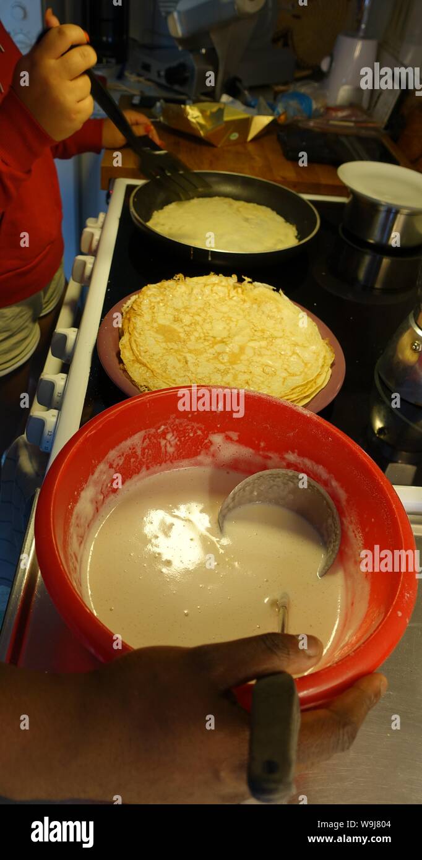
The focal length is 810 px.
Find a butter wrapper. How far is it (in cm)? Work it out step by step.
Location: (215, 122)
Edge pixels: (161, 115), (265, 128)
Apparent size = √((265 - 161)² + (128 - 115)²) = 105 px
Actual size ≈ 17.8 cm
Depth = focal length × actual size / apparent size = 810 × 17.8 / 105 = 137.3 cm
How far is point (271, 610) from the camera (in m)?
0.63
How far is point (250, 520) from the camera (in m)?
0.68
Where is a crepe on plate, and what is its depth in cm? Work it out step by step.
Location: (223, 338)
Edge pixels: (123, 322), (333, 355)
Apparent size = √((333 - 123)² + (355 - 322)²) = 213 px
Actual size ≈ 21.5 cm
Depth = focal length × actual size / apparent size = 810 × 21.5 / 213 = 81.8 cm
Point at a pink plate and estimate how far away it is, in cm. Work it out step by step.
Location: (132, 390)
Edge pixels: (97, 346), (344, 370)
Apparent size = √((344 - 97)² + (370 - 346)²) = 248 px
Actual size ≈ 24.5 cm
Depth = focal length × actual size / apparent size = 810 × 24.5 / 248 = 80.0 cm
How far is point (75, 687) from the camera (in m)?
0.54
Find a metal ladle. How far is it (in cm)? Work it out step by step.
Location: (292, 500)
Edge pixels: (241, 481), (340, 529)
Apparent size = √((340 - 241)² + (529 - 481)²) = 110 px
Actual size ≈ 9.3 cm
Depth = focal length × actual size / apparent size = 810 × 9.3 / 110 = 68.5 cm
